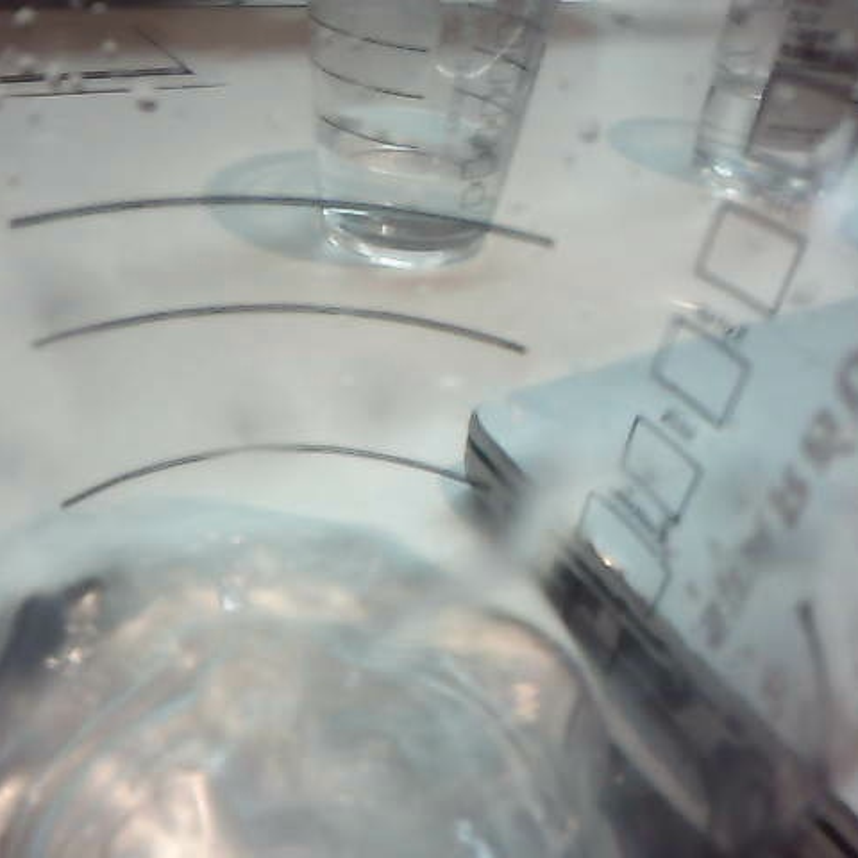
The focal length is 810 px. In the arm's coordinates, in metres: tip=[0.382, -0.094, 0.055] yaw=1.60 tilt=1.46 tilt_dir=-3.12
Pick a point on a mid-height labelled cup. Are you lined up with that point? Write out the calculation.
Mid-height labelled cup: pixel (422, 84)
Going straight down, the gripper lands at: (303, 846)
Gap right in the image ≈ 0.018 m
Gap up in the image ≈ 0.191 m
Image right, in the arm's axes = (cos(yaw), sin(yaw)) = (cos(1.60), sin(1.60)) = (-0.029, 1.000)
Image up, in the arm's axes = (-sin(yaw), cos(yaw)) = (-1.000, -0.029)
Move = gap right × image right + gap up × image up = 0.018 × (-0.029, 1.000) + 0.191 × (-1.000, -0.029) = (-0.192, 0.012) m
Target = tip + move = (0.382, -0.094) + (-0.192, 0.012) = (0.190, -0.082) m
Length of the move = √((-0.192)² + 0.012²) = 0.192 m
Lined up (within 0.02 m)? 0.192 ≥ 0.02, so no
